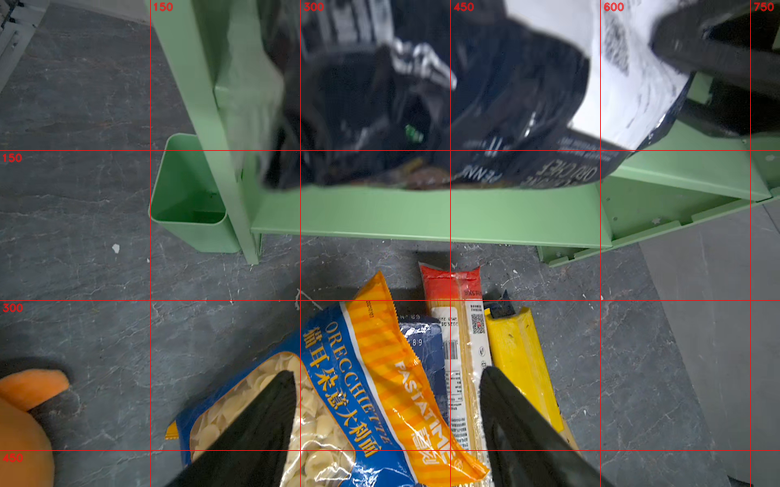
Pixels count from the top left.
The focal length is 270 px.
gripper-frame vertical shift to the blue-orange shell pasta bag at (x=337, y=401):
Down: 13.3 cm.
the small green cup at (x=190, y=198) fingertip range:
32.5 cm.
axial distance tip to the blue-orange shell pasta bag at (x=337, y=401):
8.3 cm.
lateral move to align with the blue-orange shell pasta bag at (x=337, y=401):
Left: 4.1 cm.
